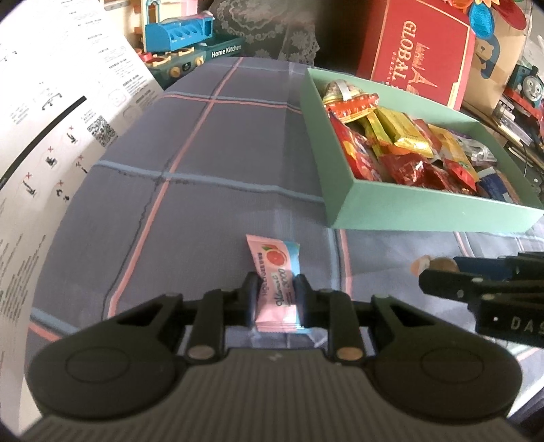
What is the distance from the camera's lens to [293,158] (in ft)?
0.87

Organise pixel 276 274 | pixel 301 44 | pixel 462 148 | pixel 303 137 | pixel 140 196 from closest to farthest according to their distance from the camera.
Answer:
1. pixel 276 274
2. pixel 140 196
3. pixel 303 137
4. pixel 462 148
5. pixel 301 44

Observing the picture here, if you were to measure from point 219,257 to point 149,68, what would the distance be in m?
0.61

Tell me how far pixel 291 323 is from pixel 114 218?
0.550ft

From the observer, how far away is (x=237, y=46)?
78.5cm

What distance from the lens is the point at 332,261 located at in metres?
0.19

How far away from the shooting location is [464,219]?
217 millimetres

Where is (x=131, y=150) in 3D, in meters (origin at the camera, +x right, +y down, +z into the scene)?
(-0.160, -0.076, 0.243)

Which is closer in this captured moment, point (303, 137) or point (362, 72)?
point (303, 137)

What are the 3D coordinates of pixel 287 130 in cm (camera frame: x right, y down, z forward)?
(1.6, -10.8, 30.0)

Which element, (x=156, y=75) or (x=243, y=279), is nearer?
(x=243, y=279)

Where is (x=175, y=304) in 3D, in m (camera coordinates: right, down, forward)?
(-0.036, 0.032, 0.084)

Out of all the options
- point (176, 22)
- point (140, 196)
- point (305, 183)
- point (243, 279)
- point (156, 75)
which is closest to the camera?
point (243, 279)

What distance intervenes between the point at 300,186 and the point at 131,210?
15.8 centimetres

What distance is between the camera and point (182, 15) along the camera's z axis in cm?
62.0

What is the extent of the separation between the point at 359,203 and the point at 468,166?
0.27 meters

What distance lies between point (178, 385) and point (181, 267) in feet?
0.44

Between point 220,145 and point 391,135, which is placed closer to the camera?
point 220,145

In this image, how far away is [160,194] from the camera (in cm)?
21.1

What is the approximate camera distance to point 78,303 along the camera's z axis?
0.13m

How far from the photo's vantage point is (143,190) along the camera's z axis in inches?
8.32

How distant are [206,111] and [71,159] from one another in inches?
7.70

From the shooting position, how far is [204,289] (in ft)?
0.54
